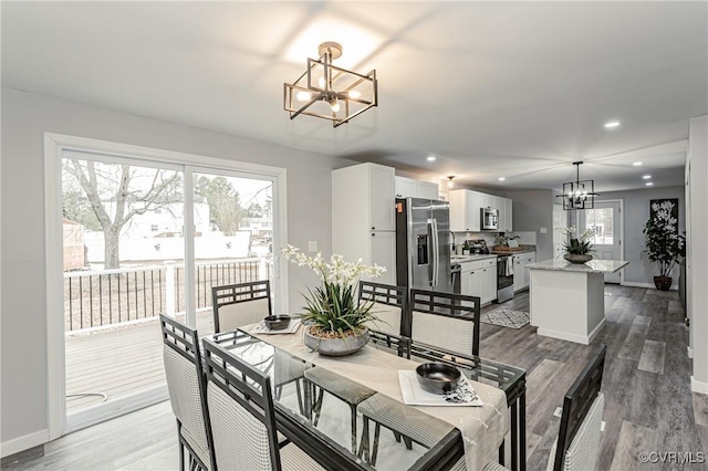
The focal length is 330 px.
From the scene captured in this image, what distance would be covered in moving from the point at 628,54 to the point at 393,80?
4.29ft

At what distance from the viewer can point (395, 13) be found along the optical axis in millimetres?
1469

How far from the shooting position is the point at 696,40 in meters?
1.69

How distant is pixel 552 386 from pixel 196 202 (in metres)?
3.70

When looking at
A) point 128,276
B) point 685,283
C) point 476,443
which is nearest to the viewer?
point 476,443

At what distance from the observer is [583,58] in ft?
6.14

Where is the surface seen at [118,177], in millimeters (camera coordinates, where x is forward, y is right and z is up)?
(2855, -2032, 502)

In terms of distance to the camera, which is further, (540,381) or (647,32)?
(540,381)

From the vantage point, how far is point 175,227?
3125 mm

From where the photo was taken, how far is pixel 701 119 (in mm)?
2834

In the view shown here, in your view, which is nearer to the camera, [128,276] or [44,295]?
[44,295]

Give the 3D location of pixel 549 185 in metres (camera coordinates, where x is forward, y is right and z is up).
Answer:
(6.88, 4.06, 1.05)

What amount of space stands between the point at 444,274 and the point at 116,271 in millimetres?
3929

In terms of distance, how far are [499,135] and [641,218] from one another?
677 centimetres

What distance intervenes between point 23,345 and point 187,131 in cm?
200

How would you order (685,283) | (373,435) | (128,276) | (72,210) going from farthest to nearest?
(685,283) → (128,276) → (72,210) → (373,435)

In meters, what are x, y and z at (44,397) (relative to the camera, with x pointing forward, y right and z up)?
(2.31, -2.16, -1.13)

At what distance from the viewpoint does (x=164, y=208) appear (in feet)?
10.1

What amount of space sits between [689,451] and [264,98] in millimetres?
3646

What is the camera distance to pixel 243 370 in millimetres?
1112

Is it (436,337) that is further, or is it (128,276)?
(128,276)

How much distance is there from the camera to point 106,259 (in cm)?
287

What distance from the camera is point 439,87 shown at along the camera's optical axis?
2.26 metres
